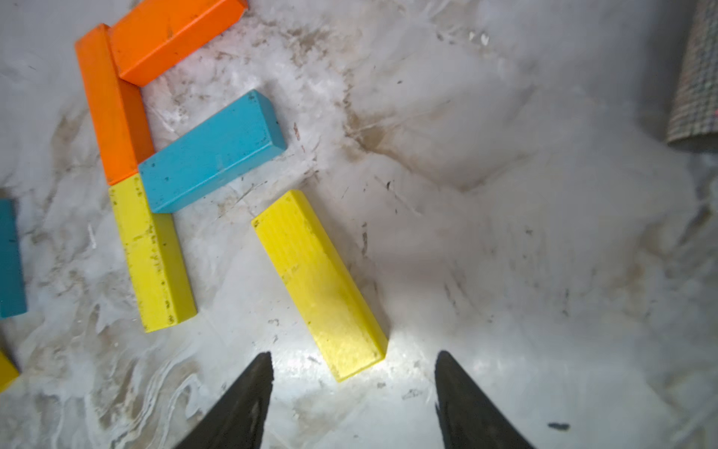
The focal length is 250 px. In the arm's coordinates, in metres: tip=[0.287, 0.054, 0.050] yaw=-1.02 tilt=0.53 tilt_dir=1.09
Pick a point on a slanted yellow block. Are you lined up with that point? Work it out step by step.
Slanted yellow block: at (342, 324)
Spot straight below the gripper: (370, 336)
Gap right in the image: about -0.013 m
Gap up in the image: about 0.003 m
Image right, in the arm's axes = (cos(yaw), sin(yaw)) = (cos(-1.02), sin(-1.02)) = (0.523, -0.852)
Image up, in the arm's axes = (-sin(yaw), cos(yaw)) = (0.852, 0.523)
Move = gap right * image right + gap up * image up = -0.013 * (0.523, -0.852) + 0.003 * (0.852, 0.523) = (-0.004, 0.013) m
Target = tip + move = (0.287, 0.054) + (-0.004, 0.013) = (0.283, 0.067) m
Distance to move = sqrt((-0.004)^2 + 0.013^2) = 0.014 m
Lined up (within 0.02 m)? 0.014 < 0.02, so yes
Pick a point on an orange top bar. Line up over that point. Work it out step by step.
Orange top bar: at (165, 28)
Spot straight below the gripper: (370, 336)
Gap right in the image: about -0.117 m
Gap up in the image: about 0.151 m
Image right, in the arm's axes = (cos(yaw), sin(yaw)) = (cos(-1.02), sin(-1.02)) = (0.523, -0.852)
Image up, in the arm's axes = (-sin(yaw), cos(yaw)) = (0.852, 0.523)
Move = gap right * image right + gap up * image up = -0.117 * (0.523, -0.852) + 0.151 * (0.852, 0.523) = (0.067, 0.179) m
Target = tip + move = (0.287, 0.054) + (0.067, 0.179) = (0.354, 0.233) m
Distance to move = sqrt(0.067^2 + 0.179^2) = 0.191 m
Lined up before the move (within 0.02 m)? 0.191 >= 0.02, so no
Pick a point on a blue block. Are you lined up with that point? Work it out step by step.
Blue block: at (238, 139)
Spot straight below the gripper: (370, 336)
Gap right in the image: about -0.070 m
Gap up in the image: about 0.090 m
Image right, in the arm's axes = (cos(yaw), sin(yaw)) = (cos(-1.02), sin(-1.02)) = (0.523, -0.852)
Image up, in the arm's axes = (-sin(yaw), cos(yaw)) = (0.852, 0.523)
Move = gap right * image right + gap up * image up = -0.070 * (0.523, -0.852) + 0.090 * (0.852, 0.523) = (0.040, 0.107) m
Target = tip + move = (0.287, 0.054) + (0.040, 0.107) = (0.327, 0.161) m
Distance to move = sqrt(0.040^2 + 0.107^2) = 0.114 m
Lined up (within 0.02 m)? 0.114 >= 0.02, so no
